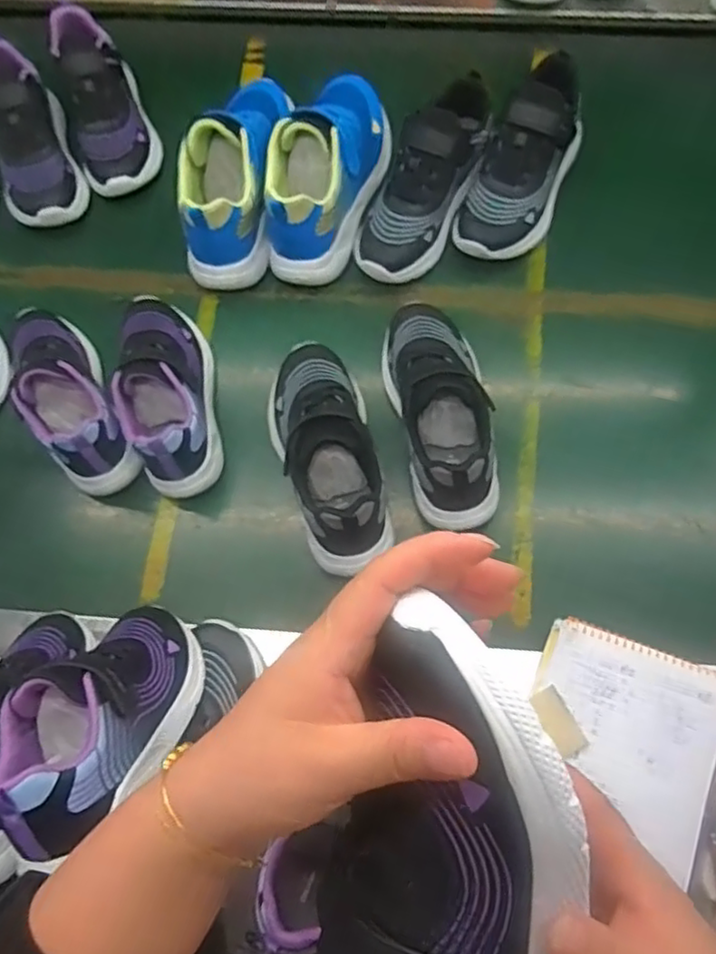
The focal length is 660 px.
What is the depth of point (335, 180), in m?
0.656
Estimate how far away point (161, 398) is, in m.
0.601
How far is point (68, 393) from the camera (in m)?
0.599
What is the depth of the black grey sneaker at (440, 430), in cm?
61.0
